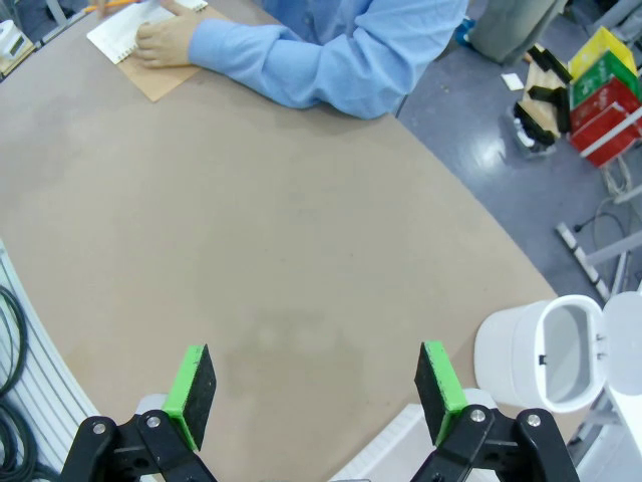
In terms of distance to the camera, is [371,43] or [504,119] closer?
[371,43]

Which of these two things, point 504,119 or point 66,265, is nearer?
point 66,265

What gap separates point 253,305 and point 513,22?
6.397ft

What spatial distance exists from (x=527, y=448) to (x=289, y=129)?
49.7 cm

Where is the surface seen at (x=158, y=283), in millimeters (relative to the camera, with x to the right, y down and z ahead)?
(-206, 43, 432)

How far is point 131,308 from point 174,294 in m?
0.06

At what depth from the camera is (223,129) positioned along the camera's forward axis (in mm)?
495

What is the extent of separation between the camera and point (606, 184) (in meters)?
1.72

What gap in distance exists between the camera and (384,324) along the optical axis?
0.45 metres

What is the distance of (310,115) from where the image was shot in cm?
51.6

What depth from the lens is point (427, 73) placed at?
5.593ft

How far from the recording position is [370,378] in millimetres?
434

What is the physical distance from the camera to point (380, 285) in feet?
1.52

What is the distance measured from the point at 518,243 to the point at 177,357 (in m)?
1.57

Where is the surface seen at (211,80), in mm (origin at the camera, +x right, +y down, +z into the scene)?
(-172, -266, 514)

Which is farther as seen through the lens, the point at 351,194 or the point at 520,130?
the point at 520,130

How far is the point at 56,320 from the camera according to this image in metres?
0.40

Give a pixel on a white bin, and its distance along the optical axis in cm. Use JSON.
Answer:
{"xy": [541, 363], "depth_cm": 32.7}
